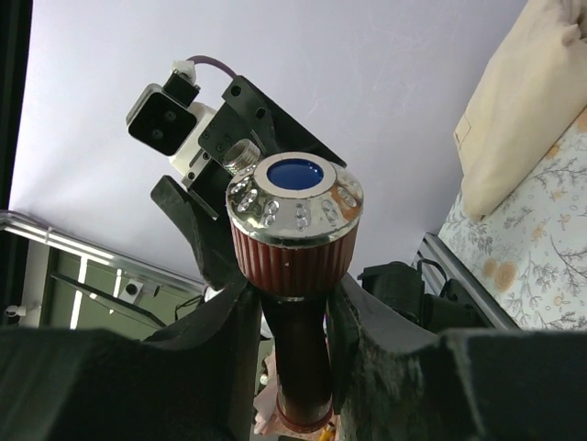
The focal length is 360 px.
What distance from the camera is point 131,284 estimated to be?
81.1 cm

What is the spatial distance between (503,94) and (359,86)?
273mm

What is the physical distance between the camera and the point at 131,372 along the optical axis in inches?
1.44

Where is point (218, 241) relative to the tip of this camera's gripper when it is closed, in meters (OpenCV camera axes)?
(-0.050, -0.008, 0.082)

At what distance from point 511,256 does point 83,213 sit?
841mm

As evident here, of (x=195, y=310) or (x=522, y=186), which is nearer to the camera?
(x=195, y=310)

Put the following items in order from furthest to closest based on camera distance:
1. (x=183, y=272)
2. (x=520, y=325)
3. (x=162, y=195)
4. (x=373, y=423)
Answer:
(x=183, y=272)
(x=520, y=325)
(x=162, y=195)
(x=373, y=423)

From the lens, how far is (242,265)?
0.110 m

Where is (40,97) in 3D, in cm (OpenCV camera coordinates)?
(-53.4, -26.4, 74.0)

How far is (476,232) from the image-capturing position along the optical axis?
21.56 inches

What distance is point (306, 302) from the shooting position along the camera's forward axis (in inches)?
4.33

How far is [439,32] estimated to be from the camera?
64.3 cm

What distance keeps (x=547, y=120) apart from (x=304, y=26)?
1.464 feet

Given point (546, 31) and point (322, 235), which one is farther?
point (546, 31)

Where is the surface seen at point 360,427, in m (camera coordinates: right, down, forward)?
(0.013, 0.042, 0.073)

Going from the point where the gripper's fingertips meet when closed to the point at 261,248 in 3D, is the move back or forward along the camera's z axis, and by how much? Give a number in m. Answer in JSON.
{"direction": "back", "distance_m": 0.055}

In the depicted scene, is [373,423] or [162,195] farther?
[162,195]

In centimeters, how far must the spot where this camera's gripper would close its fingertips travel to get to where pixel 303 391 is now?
4.7

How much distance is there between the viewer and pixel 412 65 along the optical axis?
0.664 meters

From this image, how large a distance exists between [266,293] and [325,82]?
65.1 cm

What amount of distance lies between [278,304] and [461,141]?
0.607 metres

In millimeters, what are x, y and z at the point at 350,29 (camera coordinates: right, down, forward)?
(99, -358, 656)

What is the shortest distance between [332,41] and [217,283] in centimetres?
61.3

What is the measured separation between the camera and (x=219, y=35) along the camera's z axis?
0.678 m

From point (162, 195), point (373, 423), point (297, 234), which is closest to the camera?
point (373, 423)

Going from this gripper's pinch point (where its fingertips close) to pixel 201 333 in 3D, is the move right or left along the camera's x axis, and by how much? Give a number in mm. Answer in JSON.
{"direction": "left", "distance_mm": 20}

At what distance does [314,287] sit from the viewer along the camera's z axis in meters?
0.104
